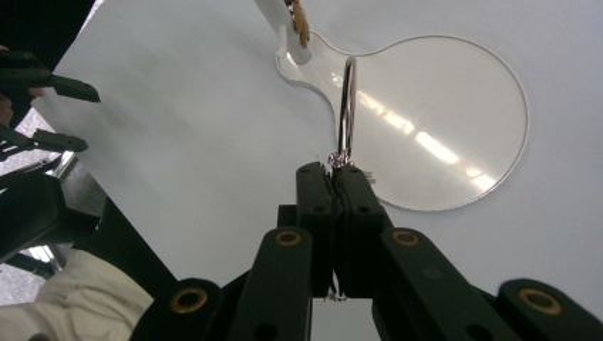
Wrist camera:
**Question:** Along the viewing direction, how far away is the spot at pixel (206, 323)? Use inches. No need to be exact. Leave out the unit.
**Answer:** 2

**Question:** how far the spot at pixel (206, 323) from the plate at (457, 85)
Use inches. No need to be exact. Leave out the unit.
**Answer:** 12

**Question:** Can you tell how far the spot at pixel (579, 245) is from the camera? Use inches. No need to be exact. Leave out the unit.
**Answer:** 10

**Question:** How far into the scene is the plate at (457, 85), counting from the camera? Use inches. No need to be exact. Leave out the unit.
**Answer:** 11

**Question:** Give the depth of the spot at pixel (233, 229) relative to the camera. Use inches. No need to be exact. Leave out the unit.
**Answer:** 14

